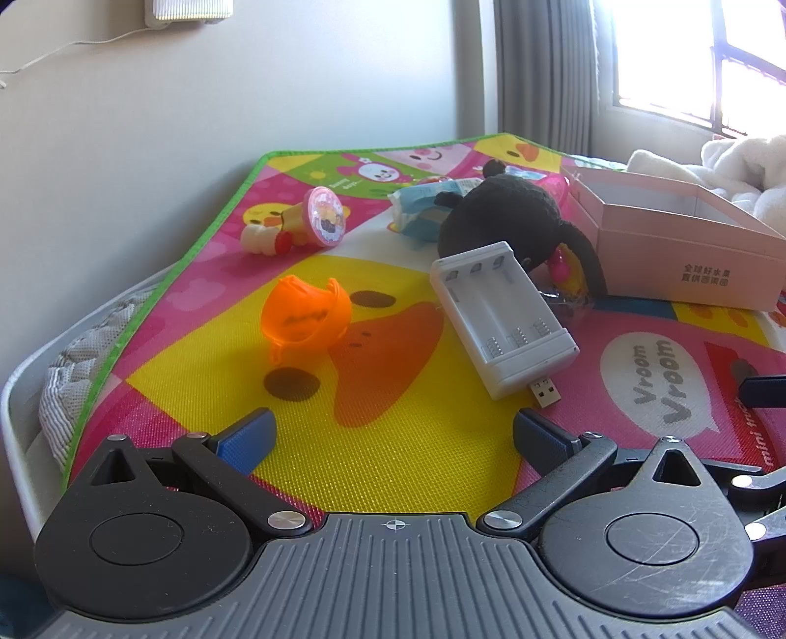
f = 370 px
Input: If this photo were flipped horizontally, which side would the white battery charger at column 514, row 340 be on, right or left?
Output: left
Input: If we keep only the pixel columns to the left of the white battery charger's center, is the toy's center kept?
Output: yes
